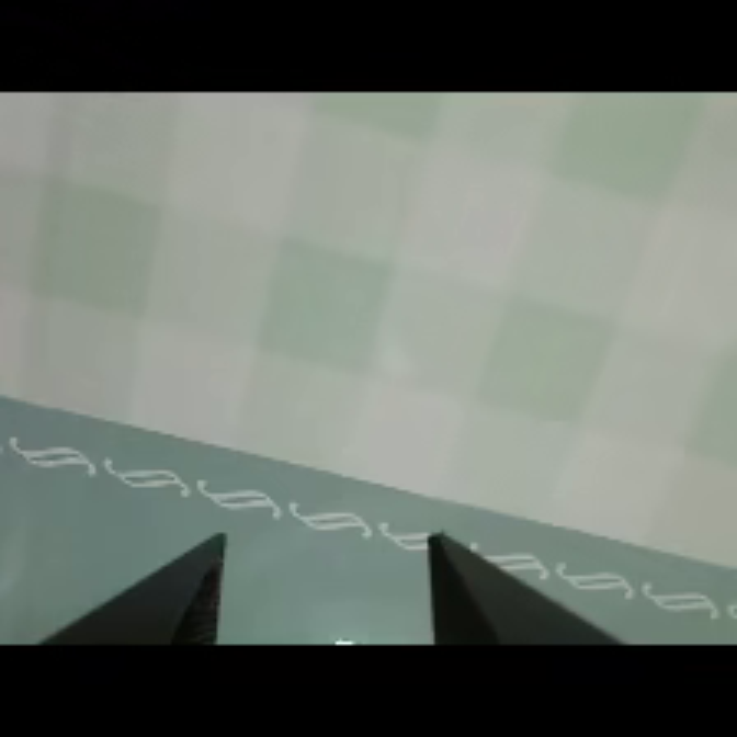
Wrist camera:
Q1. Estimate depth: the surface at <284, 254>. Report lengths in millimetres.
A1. 257

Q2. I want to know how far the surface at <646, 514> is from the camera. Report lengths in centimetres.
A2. 28

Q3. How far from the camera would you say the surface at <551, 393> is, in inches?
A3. 11

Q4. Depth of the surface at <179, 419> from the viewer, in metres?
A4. 0.28

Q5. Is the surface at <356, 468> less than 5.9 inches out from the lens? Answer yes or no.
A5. no

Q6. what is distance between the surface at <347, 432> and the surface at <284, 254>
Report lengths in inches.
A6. 3

